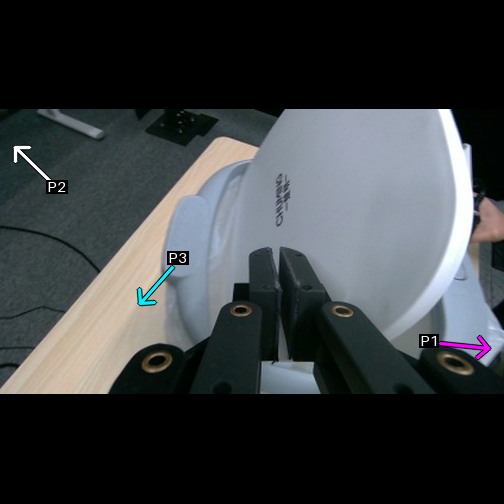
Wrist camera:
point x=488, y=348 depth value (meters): 0.164
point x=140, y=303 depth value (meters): 0.407
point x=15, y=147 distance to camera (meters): 1.492
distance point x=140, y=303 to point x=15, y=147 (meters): 1.755
